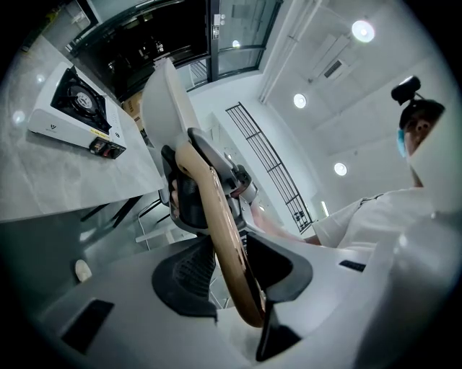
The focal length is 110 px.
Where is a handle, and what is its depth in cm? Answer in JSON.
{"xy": [224, 237], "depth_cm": 7.4}
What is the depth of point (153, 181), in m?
0.577
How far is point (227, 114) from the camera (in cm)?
328.5
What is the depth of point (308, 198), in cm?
348.3
